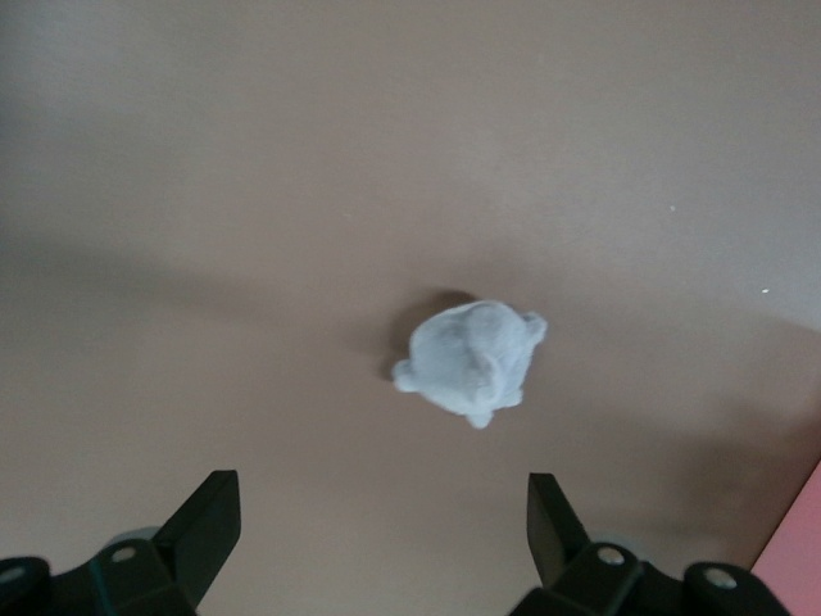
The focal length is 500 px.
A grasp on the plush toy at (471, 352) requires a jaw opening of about 87 mm.
